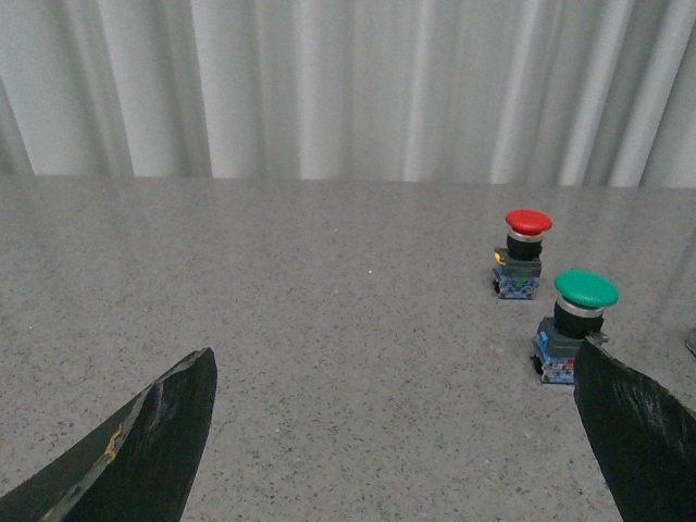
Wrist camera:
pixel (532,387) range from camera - 0.30 meters
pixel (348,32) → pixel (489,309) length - 0.45 meters
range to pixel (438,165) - 0.69 meters
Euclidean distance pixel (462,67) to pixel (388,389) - 0.52 meters
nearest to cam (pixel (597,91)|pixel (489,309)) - pixel (489,309)
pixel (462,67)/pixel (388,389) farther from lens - pixel (462,67)
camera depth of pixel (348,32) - 0.61 meters
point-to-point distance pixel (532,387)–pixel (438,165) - 0.46 meters
